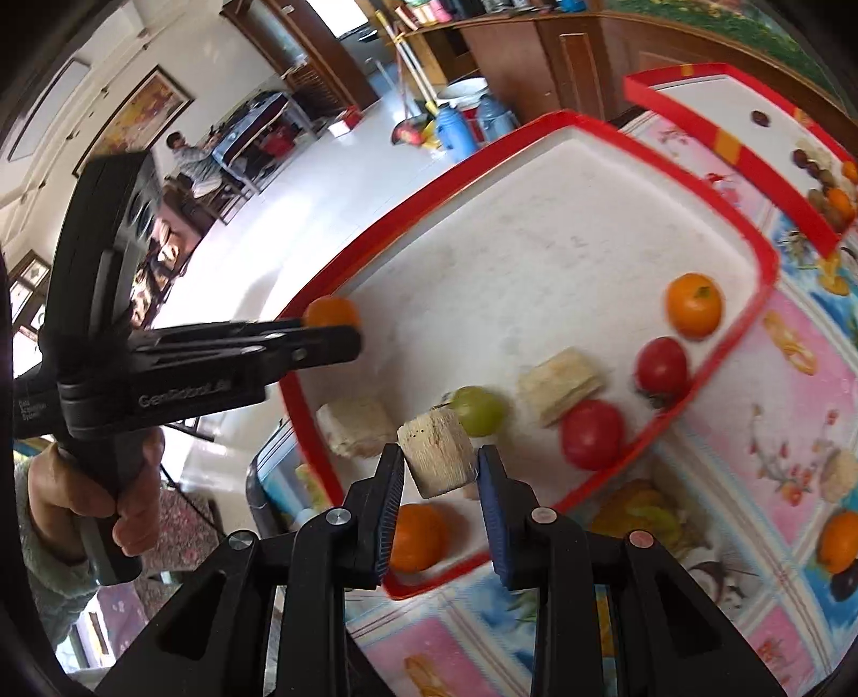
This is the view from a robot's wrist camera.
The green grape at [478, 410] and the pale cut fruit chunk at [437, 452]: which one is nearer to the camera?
the pale cut fruit chunk
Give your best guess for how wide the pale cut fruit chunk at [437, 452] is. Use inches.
0.9 inches
